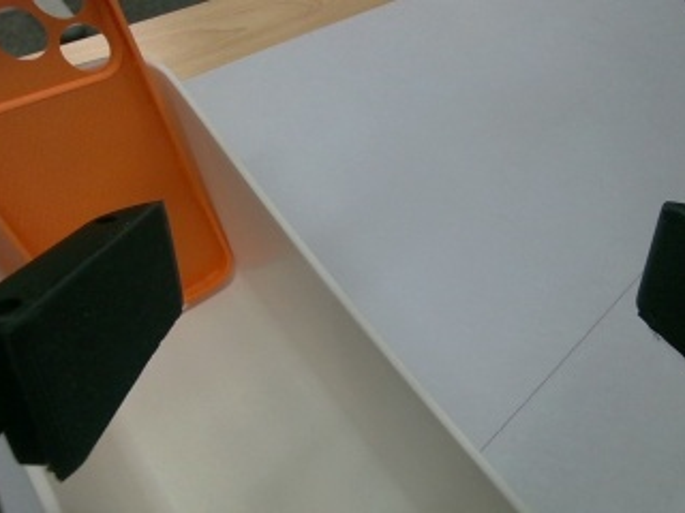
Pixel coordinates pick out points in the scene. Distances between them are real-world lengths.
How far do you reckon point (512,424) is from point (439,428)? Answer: Estimated: 11.4 cm.
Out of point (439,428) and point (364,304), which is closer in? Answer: Looks like point (439,428).
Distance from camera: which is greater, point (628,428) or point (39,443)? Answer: Point (628,428).
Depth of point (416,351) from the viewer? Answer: About 24.3 cm from the camera.
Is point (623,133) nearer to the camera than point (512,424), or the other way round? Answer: It looks like point (512,424) is nearer.
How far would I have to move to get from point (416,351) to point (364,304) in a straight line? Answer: It's about 3.8 cm.
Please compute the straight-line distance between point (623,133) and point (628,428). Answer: I get 23.5 cm.
